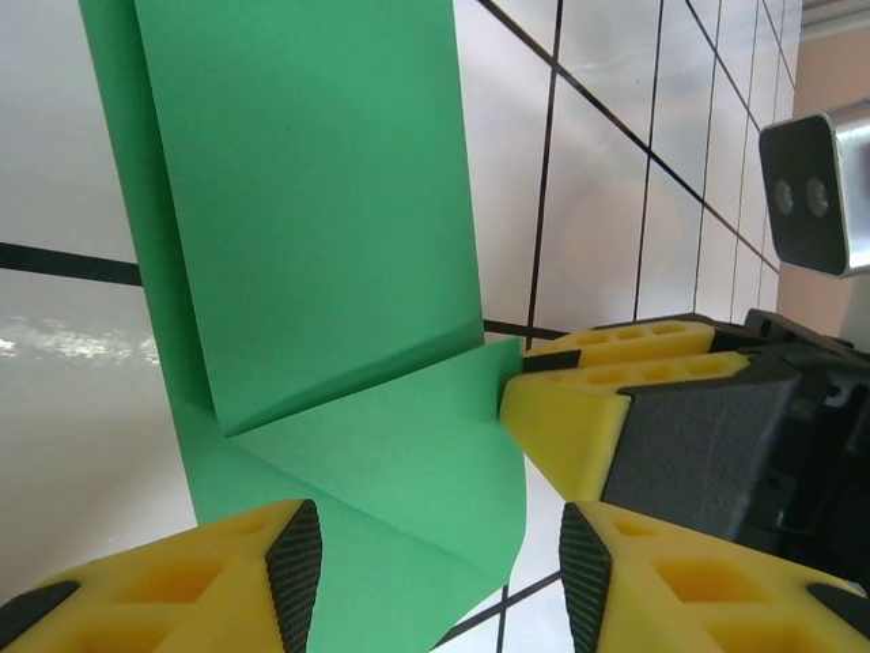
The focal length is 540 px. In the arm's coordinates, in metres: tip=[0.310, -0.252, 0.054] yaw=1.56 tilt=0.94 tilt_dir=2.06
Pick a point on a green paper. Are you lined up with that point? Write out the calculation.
Green paper: at (418, 551)
Spot straight below the gripper: (299, 475)
Error right in the picture: about 0.043 m
Error up in the picture: about -0.035 m
Picture right, in the arm's axes = (cos(yaw), sin(yaw)) = (cos(1.56), sin(1.56)) = (0.011, 1.000)
Picture up, in the arm's axes = (-sin(yaw), cos(yaw)) = (-1.000, 0.011)
Move = error right * picture right + error up * picture up = 0.043 * (0.011, 1.000) + (-0.035) * (-1.000, 0.011) = (0.035, 0.043) m
Target = tip + move = (0.310, -0.252) + (0.035, 0.043) = (0.345, -0.209) m
Distance to move = sqrt(0.035^2 + 0.043^2) = 0.055 m
Lined up (within 0.02 m)? 0.055 >= 0.02, so no
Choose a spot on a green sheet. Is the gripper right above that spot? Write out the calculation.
Green sheet: at (394, 441)
Spot straight below the gripper: (299, 475)
Error right in the picture: about 0.027 m
Error up in the picture: about 0.003 m
Picture right, in the arm's axes = (cos(yaw), sin(yaw)) = (cos(1.56), sin(1.56)) = (0.011, 1.000)
Picture up, in the arm's axes = (-sin(yaw), cos(yaw)) = (-1.000, 0.011)
Move = error right * picture right + error up * picture up = 0.027 * (0.011, 1.000) + 0.003 * (-1.000, 0.011) = (-0.003, 0.027) m
Target = tip + move = (0.310, -0.252) + (-0.003, 0.027) = (0.307, -0.225) m
Distance to move = sqrt((-0.003)^2 + 0.027^2) = 0.027 m
Lined up (within 0.02 m)? 0.027 >= 0.02, so no
